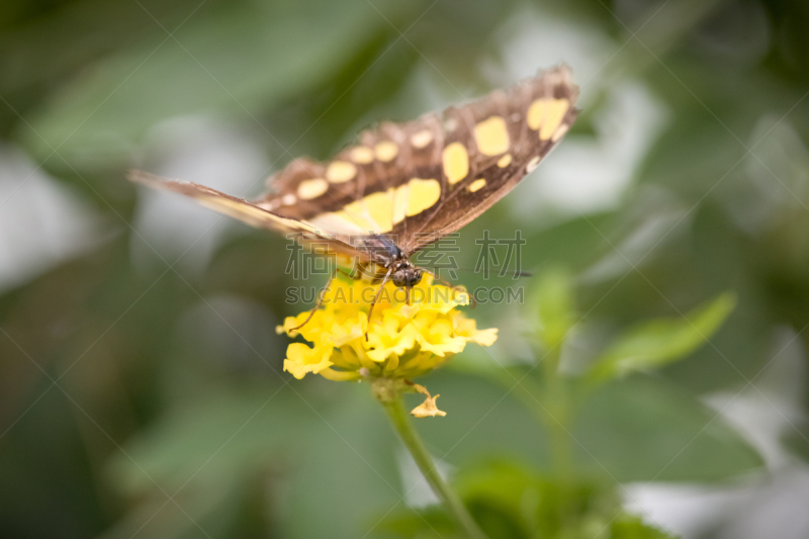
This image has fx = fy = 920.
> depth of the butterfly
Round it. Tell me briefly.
It's 14 centimetres away.
